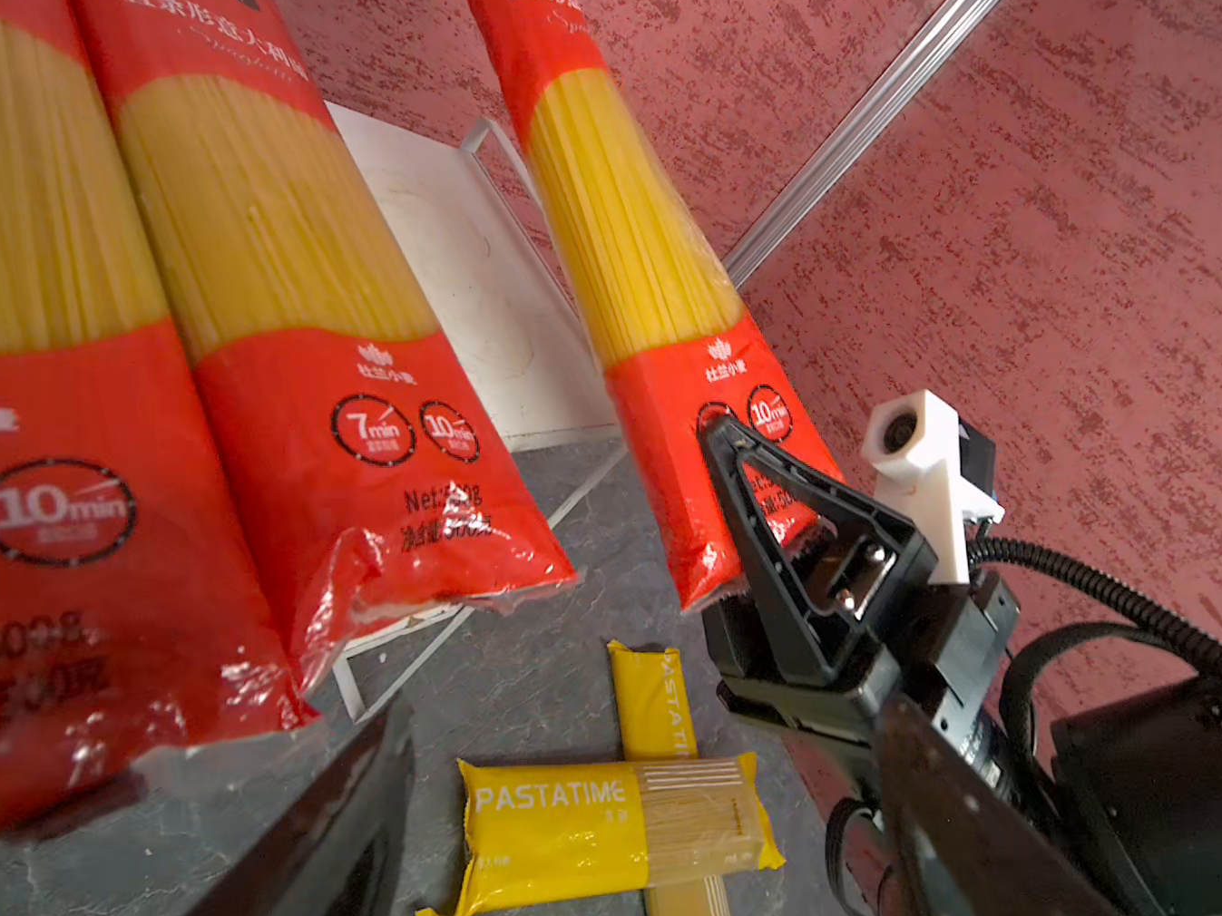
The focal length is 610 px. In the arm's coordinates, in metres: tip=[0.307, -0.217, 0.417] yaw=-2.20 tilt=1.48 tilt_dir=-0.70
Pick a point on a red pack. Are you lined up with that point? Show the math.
Red pack: pixel (387, 507)
Going straight down, the gripper lands at: (475, 860)
Offset right in the picture ~ -0.042 m
Offset up in the picture ~ 0.057 m
Picture right, in the arm's axes = (cos(yaw), sin(yaw)) = (cos(-2.20), sin(-2.20)) = (-0.589, -0.808)
Picture up, in the arm's axes = (-sin(yaw), cos(yaw)) = (0.808, -0.589)
Move = offset right * picture right + offset up * picture up = -0.042 * (-0.589, -0.808) + 0.057 * (0.808, -0.589) = (0.071, 0.000) m
New position = tip + move = (0.307, -0.217) + (0.071, 0.000) = (0.378, -0.217) m
Length of the move = sqrt(0.071**2 + 0.000**2) = 0.071 m
Lined up (within 0.02 m)? 0.071 >= 0.02, so no
